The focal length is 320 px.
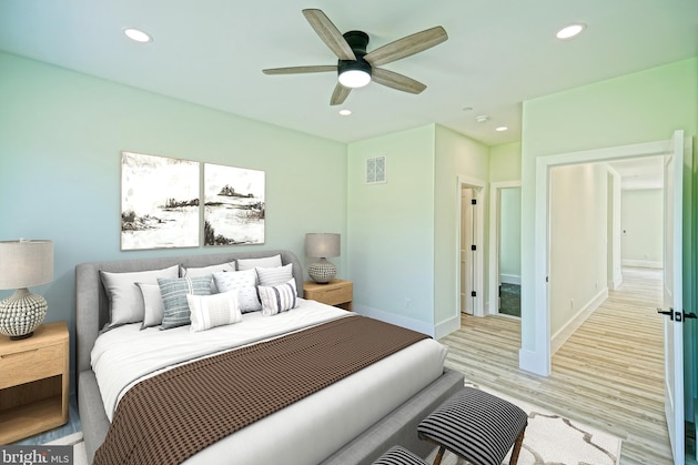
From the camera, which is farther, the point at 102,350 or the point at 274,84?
the point at 274,84

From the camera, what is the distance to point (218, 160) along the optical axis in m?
3.63

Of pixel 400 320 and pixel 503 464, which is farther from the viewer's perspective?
pixel 400 320

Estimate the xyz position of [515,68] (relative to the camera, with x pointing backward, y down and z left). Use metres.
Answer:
(-2.60, -1.35, -1.37)

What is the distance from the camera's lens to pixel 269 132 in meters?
4.10

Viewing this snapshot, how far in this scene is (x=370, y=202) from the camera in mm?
4788

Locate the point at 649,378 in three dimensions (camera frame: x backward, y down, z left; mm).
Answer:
(-3046, 1421, -2919)

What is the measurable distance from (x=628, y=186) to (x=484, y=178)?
762cm

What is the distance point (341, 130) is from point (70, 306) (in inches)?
136

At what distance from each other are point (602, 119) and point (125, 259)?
458 cm

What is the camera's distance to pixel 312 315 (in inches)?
115

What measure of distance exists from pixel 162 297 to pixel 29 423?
1.13 meters

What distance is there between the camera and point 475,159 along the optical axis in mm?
4822

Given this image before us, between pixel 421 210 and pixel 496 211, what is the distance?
171 centimetres

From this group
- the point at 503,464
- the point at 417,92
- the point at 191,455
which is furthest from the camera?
the point at 417,92

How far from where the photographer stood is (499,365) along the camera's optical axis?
3.36 meters

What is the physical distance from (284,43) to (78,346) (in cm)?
281

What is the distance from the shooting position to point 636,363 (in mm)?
3382

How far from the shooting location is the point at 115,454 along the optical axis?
1377 mm

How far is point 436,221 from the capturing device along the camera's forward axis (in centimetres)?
408

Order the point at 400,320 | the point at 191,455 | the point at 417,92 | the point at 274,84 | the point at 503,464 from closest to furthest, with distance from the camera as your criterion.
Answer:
the point at 191,455
the point at 503,464
the point at 417,92
the point at 274,84
the point at 400,320

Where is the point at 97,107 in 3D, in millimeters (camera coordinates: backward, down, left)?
(-2845, -1114, 2238)

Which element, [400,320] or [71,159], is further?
[400,320]
